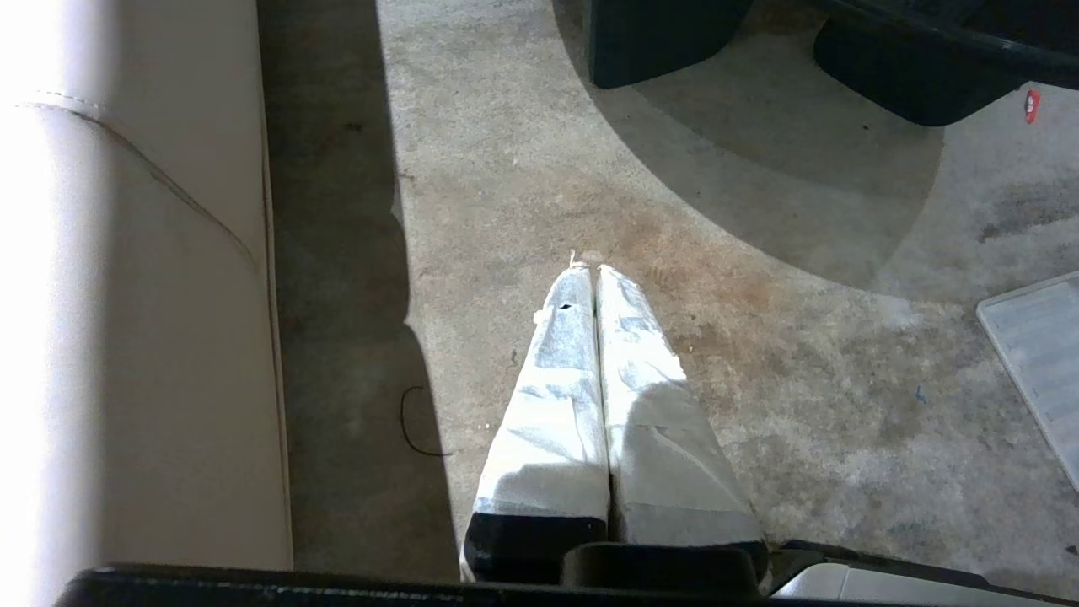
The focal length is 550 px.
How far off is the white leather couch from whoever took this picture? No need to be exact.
~26 centimeters.
